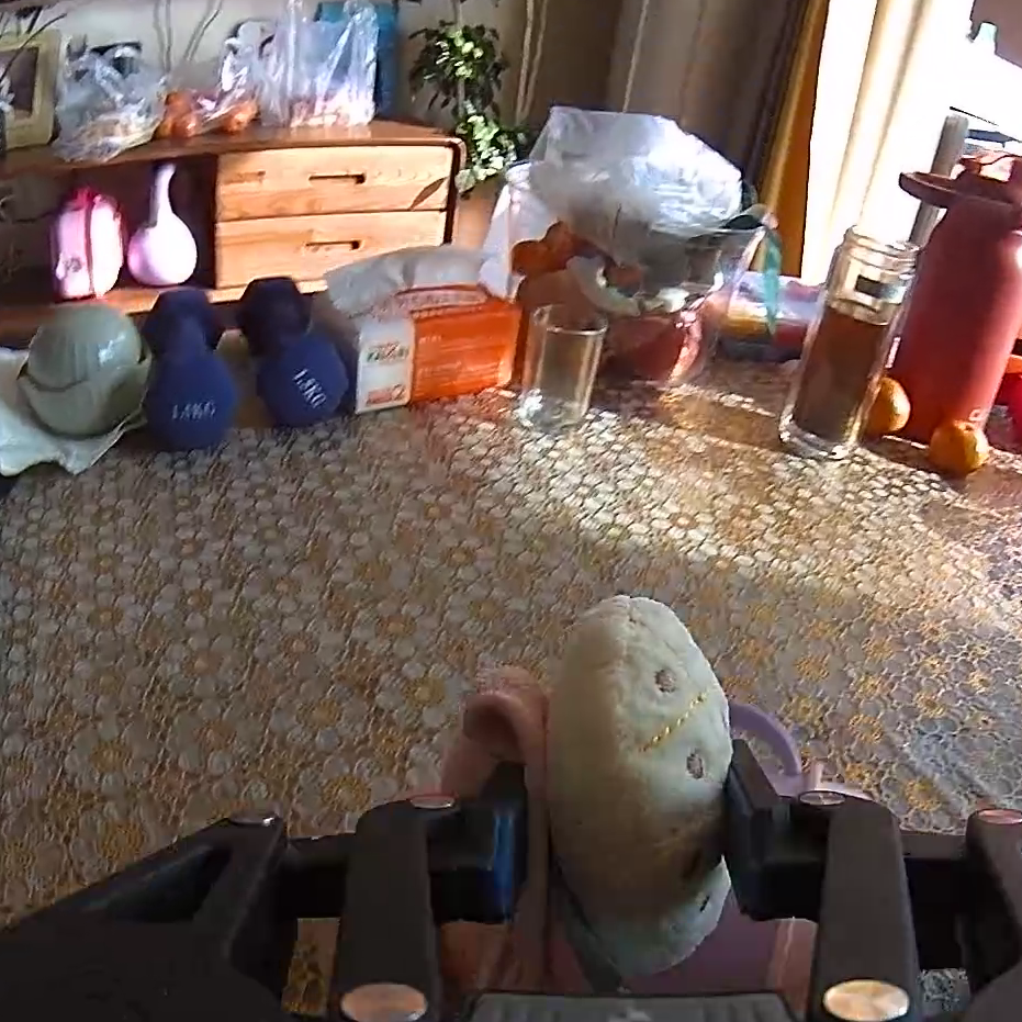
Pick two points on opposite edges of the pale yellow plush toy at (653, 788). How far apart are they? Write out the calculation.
Real size ≈ 2.7 cm
Edges: (543, 787), (723, 790)
Size in the image = sqrt((723 - 543)^2 + (790 - 787)^2) = 180 px
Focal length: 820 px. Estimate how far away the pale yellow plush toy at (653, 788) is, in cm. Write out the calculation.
Depth = focal length * real size / size in the image = 820 * 2.7 / 180 = 12.3 cm
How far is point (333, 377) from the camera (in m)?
0.512
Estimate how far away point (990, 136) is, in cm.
180.4
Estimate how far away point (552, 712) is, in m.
0.128
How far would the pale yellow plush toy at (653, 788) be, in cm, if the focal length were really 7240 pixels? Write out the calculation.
Depth = focal length * real size / size in the image = 7240 * 2.7 / 180 = 108.6 cm
